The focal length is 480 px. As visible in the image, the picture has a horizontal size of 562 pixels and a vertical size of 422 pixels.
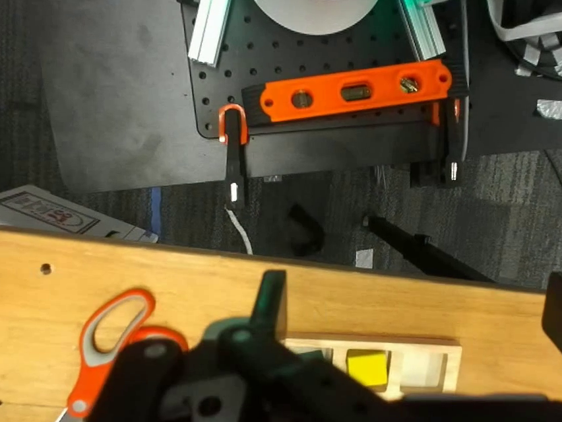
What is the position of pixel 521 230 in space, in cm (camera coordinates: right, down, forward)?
(70.9, 5.6, 136.8)

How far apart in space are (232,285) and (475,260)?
45.26 inches

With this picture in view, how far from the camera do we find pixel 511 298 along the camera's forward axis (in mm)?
412

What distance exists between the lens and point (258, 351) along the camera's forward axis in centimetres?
10.9

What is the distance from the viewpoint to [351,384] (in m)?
0.089

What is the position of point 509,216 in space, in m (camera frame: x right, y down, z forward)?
(0.668, 0.017, 1.361)

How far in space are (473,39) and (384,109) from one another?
0.125 meters

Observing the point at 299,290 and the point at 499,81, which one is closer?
the point at 299,290

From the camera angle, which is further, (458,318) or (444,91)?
(444,91)

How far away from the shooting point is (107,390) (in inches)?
3.87

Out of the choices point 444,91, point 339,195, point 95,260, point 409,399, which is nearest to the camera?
point 409,399

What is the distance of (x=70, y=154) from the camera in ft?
1.709

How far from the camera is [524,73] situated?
1.699 feet

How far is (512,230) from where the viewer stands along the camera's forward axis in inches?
53.81

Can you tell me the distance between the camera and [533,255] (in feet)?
4.530

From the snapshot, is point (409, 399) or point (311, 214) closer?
point (409, 399)

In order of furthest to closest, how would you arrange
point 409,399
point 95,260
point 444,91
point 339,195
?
point 339,195
point 444,91
point 95,260
point 409,399

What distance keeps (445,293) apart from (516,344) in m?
0.086

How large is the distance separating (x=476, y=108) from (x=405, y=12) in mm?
131

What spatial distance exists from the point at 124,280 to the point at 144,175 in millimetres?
153

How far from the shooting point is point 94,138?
51.9 cm

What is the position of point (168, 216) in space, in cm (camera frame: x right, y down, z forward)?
(-29.9, 1.7, 133.4)

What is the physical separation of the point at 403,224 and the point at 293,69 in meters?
0.935
